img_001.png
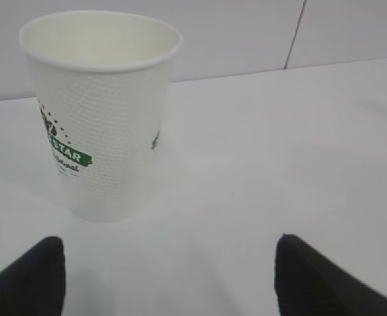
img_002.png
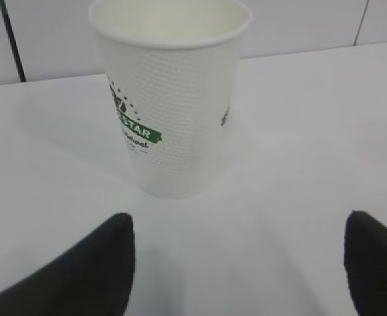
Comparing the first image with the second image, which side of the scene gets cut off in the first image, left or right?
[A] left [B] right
[A]
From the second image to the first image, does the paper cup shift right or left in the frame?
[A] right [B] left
[B]
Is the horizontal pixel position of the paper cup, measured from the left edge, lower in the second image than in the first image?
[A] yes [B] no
[B]
